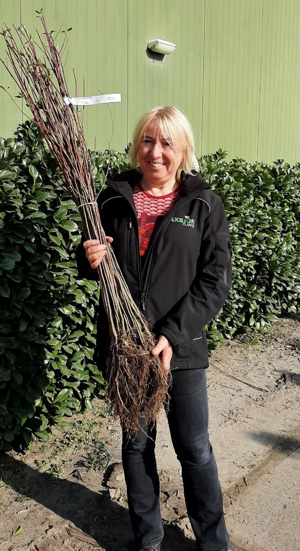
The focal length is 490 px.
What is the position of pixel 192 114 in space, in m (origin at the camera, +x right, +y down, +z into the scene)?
(0.54, -2.04, 6.24)

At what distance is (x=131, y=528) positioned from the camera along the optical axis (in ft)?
8.85

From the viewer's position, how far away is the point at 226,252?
7.34 feet

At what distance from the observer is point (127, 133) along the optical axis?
5.38 m

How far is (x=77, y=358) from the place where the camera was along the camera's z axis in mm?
3494

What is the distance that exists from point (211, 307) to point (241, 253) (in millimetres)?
3259

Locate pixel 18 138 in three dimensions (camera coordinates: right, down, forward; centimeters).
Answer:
(-89, -93, 333)

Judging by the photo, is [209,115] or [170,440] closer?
[170,440]

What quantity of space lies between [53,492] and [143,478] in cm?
90

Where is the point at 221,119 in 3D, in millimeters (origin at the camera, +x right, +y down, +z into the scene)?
(984, -2156, 6770)

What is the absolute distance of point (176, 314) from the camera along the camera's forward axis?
84.8 inches

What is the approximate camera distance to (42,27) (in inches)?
172

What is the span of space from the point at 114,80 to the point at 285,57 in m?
3.96

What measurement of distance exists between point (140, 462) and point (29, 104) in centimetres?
180

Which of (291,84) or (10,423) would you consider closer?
(10,423)

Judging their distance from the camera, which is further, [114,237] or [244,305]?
[244,305]

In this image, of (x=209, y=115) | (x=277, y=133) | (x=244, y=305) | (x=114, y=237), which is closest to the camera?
(x=114, y=237)

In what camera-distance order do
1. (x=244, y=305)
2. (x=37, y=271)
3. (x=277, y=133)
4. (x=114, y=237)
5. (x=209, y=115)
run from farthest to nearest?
1. (x=277, y=133)
2. (x=209, y=115)
3. (x=244, y=305)
4. (x=37, y=271)
5. (x=114, y=237)

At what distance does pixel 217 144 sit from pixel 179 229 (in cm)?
498

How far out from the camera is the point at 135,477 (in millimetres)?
2338

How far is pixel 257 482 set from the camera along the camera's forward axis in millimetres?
3141

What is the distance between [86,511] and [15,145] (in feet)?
7.44

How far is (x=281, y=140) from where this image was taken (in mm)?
8211
